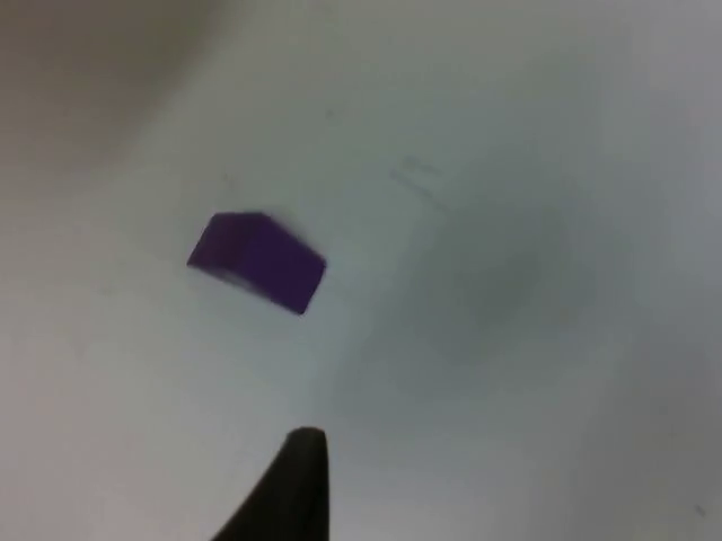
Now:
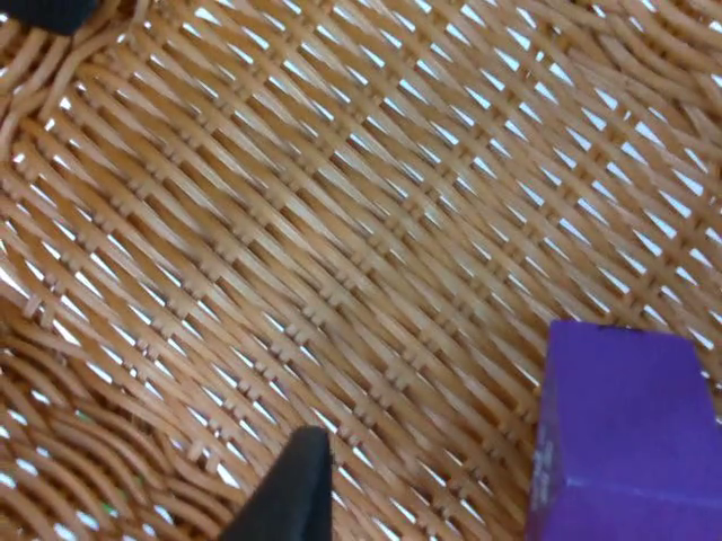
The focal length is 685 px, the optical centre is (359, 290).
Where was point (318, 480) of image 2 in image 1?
on the gripper
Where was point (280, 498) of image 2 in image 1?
on the gripper
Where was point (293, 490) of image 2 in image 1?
on the gripper
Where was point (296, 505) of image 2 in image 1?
on the gripper
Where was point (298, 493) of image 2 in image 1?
on the gripper
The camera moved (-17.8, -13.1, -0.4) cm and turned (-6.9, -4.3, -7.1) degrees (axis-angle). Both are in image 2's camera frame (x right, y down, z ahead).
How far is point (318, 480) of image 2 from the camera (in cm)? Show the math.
In image 1: it moves with the camera, so can't triangulate
Depth by eye ≈ 9.6 cm
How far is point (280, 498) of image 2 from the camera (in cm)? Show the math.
In image 1: it moves with the camera, so can't triangulate
Depth by eye ≈ 8.9 cm
